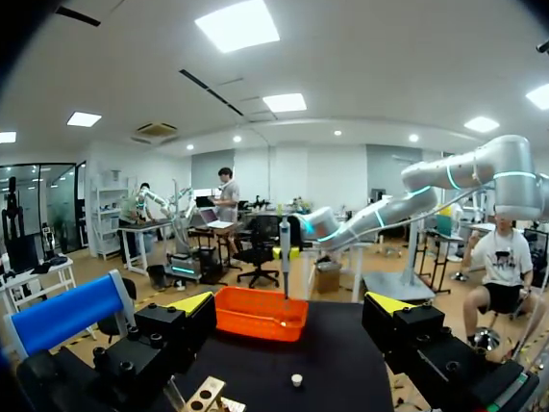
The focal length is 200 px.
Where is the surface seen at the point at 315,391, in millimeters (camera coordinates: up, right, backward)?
(-389, 80, -291)

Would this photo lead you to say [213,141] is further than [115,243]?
Yes

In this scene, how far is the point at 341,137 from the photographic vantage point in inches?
177.58

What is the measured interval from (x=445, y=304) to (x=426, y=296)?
0.333 meters

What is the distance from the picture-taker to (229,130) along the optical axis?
403.4 cm

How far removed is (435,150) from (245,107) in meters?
5.188

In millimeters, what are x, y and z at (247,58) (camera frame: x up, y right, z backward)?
(1585, -312, -1756)

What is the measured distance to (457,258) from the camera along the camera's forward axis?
8.581 ft

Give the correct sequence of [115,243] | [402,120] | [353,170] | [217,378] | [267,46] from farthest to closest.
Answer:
[353,170]
[115,243]
[402,120]
[267,46]
[217,378]

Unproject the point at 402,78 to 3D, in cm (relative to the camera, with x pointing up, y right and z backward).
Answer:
(163.5, 153.8, -180.1)

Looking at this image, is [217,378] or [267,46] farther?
[267,46]

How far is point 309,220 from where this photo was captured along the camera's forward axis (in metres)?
0.737

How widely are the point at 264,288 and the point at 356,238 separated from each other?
1.974m

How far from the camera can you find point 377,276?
2310 millimetres

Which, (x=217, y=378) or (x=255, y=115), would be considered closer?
(x=217, y=378)

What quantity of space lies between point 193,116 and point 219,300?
355.1 centimetres

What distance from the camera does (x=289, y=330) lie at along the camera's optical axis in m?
0.464

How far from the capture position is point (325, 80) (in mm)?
2239

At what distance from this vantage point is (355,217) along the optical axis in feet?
2.327

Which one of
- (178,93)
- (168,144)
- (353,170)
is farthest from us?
(353,170)

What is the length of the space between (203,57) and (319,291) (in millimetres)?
2950

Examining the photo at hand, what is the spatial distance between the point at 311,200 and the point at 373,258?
2382 mm

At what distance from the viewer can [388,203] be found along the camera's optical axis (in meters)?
0.646
